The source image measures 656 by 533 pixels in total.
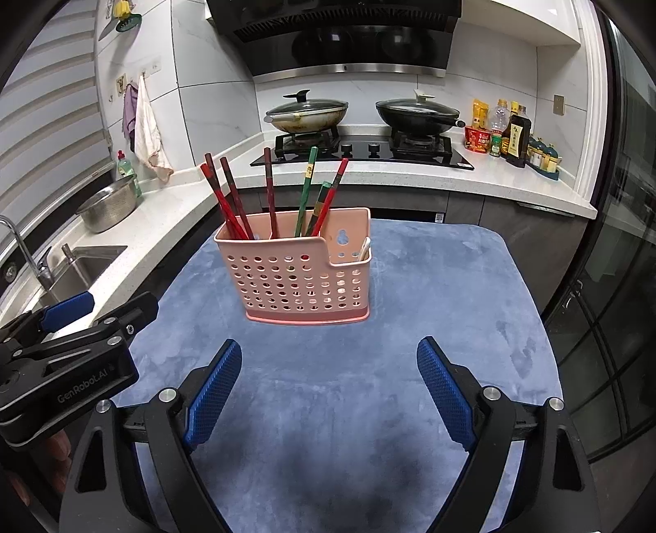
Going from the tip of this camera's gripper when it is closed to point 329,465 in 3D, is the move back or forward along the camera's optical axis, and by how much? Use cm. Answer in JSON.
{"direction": "forward", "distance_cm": 8.7}

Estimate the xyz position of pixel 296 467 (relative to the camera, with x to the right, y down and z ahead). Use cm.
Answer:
(-3.6, 20.7, 21.5)

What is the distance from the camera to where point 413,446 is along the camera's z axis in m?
0.221

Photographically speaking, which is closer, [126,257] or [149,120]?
[126,257]

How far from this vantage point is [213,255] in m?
0.508

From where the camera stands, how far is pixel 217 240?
11.06 inches

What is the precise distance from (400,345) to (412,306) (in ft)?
0.239

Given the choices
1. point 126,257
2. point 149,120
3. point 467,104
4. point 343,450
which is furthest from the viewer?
point 467,104

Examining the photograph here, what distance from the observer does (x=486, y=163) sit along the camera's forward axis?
759 mm

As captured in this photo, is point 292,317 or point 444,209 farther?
point 444,209

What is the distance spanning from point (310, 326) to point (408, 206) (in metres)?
0.529

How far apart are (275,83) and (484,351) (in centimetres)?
134.4

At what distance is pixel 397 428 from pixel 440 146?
0.940m

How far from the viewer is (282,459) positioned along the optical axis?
0.730 ft

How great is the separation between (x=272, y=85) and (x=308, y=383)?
1305mm

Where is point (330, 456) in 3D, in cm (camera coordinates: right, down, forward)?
(0.1, 19.5, 22.4)

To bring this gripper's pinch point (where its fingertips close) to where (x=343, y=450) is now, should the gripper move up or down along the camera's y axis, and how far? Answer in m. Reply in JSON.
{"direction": "down", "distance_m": 0.153}

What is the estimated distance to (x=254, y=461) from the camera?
0.721 ft

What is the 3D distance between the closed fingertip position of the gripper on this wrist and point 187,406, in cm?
7.9

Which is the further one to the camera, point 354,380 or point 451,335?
point 451,335

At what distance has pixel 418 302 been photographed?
0.373m

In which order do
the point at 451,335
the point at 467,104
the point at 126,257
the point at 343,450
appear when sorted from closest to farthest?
the point at 343,450, the point at 451,335, the point at 126,257, the point at 467,104

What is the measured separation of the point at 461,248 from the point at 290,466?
18.63 inches

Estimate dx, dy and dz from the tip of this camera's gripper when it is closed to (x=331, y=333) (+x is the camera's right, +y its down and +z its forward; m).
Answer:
(0.002, 0.044, 0.220)

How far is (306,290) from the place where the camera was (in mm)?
317

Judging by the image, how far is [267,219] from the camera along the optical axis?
322mm

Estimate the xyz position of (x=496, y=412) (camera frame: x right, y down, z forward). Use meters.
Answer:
(0.055, 0.045, 0.061)
